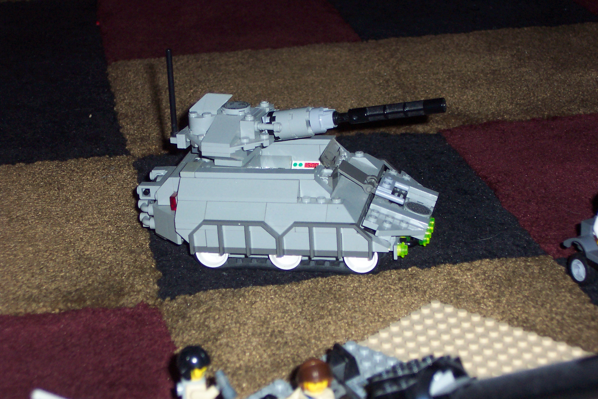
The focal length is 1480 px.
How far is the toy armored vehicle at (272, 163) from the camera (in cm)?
79.4
